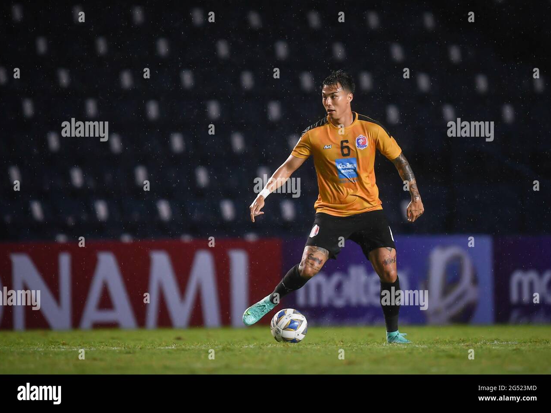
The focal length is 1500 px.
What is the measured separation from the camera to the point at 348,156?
38.0 ft

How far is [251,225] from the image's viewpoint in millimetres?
21454

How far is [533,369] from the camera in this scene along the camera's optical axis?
8.97m

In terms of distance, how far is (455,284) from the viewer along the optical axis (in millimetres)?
17529

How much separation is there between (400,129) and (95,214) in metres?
4.97

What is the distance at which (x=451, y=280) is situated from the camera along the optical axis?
17.5 m

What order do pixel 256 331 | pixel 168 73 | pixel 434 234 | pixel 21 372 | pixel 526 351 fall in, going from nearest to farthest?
pixel 21 372 → pixel 526 351 → pixel 256 331 → pixel 434 234 → pixel 168 73

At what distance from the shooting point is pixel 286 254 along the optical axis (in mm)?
17875

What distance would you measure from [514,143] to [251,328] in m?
7.48

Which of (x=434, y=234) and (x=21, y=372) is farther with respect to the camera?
(x=434, y=234)

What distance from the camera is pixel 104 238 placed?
834 inches

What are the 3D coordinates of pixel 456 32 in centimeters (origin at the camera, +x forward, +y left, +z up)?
(2551, -309, 297)

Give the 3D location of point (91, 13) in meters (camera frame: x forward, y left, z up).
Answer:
(25.86, 3.17, 3.33)

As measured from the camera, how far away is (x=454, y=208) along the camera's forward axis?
21.2m

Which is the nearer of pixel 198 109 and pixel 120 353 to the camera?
pixel 120 353

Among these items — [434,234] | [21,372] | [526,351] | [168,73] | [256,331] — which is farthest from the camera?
[168,73]

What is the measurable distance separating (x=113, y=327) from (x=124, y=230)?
4597 millimetres

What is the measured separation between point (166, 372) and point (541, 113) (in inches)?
631

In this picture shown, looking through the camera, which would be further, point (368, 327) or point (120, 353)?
point (368, 327)

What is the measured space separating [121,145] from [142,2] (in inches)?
145

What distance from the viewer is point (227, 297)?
17344 mm

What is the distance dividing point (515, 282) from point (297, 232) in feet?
13.6

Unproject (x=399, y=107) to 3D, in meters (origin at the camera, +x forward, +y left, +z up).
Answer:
(23.95, -1.99, 1.59)
